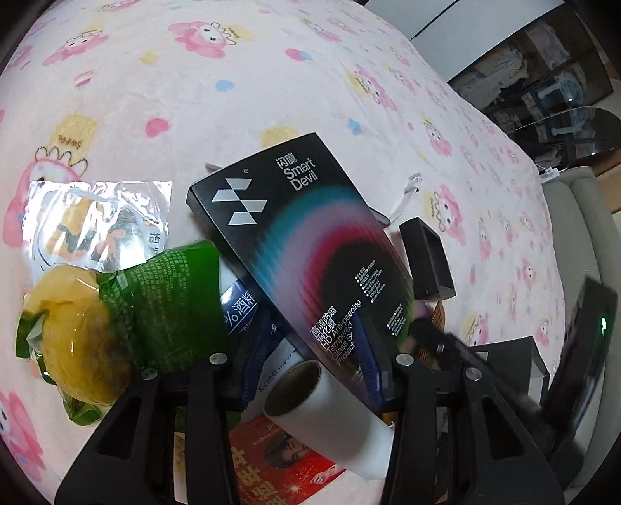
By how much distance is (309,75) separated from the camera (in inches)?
8.30

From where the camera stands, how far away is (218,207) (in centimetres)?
11.3

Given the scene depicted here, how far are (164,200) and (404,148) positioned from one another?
26.9 cm

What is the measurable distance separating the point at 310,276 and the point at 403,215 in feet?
0.458

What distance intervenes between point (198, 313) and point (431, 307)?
0.609ft

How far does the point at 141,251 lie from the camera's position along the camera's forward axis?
0.350ft

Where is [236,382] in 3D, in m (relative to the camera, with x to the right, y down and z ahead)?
(-0.024, 0.043, 0.068)

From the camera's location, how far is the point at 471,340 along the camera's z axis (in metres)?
0.266

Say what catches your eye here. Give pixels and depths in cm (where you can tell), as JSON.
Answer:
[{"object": "silvery clear pouch", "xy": [97, 222]}, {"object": "long black screen-protector box", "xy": [307, 241], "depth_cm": 13.6}, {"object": "white roll", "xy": [330, 412], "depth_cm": 9.6}, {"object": "green packet", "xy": [171, 299], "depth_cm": 9.1}, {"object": "pink cartoon-print blanket", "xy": [233, 97], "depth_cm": 16.3}, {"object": "red leaflet", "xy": [280, 466]}]

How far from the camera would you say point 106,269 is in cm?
9.3

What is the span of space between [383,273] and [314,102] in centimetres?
17.6

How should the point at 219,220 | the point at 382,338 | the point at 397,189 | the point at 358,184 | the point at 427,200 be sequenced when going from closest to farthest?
the point at 382,338 → the point at 219,220 → the point at 358,184 → the point at 397,189 → the point at 427,200

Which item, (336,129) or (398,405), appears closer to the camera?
(398,405)

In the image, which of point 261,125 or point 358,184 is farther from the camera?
point 358,184

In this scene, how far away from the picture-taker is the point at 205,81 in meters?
0.151

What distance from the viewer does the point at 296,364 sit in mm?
125

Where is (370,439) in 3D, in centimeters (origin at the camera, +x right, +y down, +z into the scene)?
(3.2, 9.7, 9.3)

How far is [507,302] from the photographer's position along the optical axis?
1.141 ft
